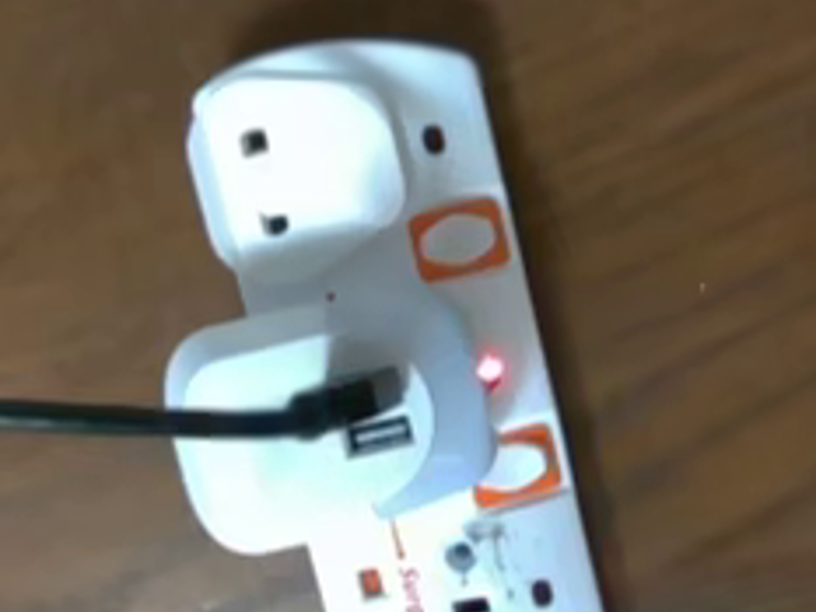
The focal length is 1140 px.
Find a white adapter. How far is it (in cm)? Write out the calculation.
Position in the image: (337, 145)
Edge pixels: (200, 517), (561, 432)
Size in the image = sqrt((561 - 200)^2 + (517 - 432)^2) = 371 px
Physical size ≈ 8.7 cm
Depth = focal length * physical size / size in the image = 1140 * 8.7 / 371 = 26.7 cm
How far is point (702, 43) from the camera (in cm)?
27.6
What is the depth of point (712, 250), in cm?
28.3
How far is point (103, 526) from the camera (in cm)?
30.9
